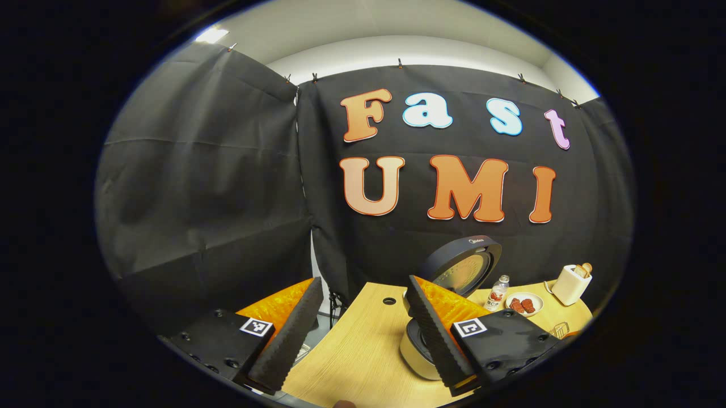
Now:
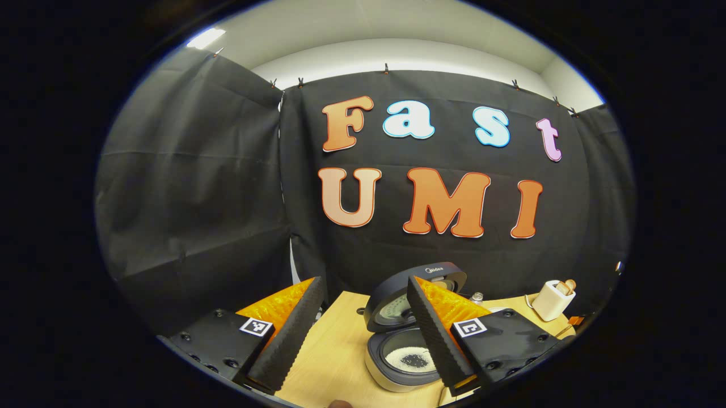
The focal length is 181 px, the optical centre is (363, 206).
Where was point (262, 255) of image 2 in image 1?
[284, 247]
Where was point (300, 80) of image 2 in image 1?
[315, 75]
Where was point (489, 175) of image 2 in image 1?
[506, 162]
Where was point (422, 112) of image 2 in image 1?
[439, 103]
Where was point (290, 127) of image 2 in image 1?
[307, 120]
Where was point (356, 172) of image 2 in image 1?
[379, 161]
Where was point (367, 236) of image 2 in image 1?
[391, 224]
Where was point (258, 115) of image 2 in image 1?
[276, 108]
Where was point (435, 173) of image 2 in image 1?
[457, 159]
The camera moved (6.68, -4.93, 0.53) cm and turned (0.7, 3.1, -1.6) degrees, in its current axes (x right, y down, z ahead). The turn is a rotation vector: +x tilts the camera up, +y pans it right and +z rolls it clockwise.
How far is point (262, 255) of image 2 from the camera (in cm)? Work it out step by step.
Match in image 1: (284, 247)
Lens distortion: too large to triangulate
Depth ~ 72.1 cm
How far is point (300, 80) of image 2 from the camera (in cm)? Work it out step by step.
Match in image 1: (315, 75)
Lens distortion: too large to triangulate
Depth ~ 85.0 cm
